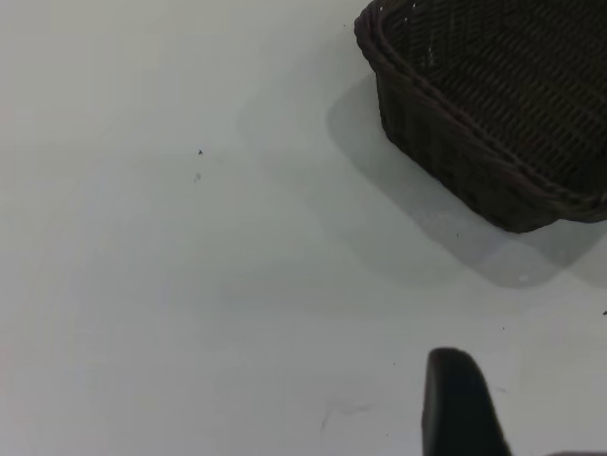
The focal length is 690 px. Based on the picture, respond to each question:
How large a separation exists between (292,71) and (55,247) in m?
0.22

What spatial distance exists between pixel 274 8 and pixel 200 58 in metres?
0.08

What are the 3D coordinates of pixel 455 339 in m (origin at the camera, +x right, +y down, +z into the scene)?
(0.097, 0.071, 0.442)

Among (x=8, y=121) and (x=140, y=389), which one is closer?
(x=140, y=389)

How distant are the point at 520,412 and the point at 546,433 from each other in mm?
19

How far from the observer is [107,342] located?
1.439ft

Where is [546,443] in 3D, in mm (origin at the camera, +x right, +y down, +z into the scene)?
(145, 128, 411)

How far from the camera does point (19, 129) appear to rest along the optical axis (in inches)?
20.27

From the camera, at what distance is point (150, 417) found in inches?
16.41

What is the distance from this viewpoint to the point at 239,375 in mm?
429

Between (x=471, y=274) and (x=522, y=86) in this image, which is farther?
(x=522, y=86)

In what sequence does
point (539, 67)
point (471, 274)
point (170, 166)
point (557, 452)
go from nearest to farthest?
point (557, 452), point (471, 274), point (170, 166), point (539, 67)

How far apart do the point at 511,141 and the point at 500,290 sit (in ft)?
0.38

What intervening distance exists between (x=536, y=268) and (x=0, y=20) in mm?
454

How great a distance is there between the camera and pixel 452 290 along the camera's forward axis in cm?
45.7

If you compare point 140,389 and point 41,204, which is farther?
point 41,204

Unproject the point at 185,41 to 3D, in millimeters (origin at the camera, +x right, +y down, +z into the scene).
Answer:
(-94, -149, 556)

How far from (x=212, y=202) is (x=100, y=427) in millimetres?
165

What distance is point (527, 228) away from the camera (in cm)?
45.5

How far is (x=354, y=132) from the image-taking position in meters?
0.52

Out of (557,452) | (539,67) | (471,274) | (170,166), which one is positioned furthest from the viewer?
(539,67)

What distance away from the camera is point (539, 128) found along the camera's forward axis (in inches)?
20.10

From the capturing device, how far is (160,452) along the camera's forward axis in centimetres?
40.7
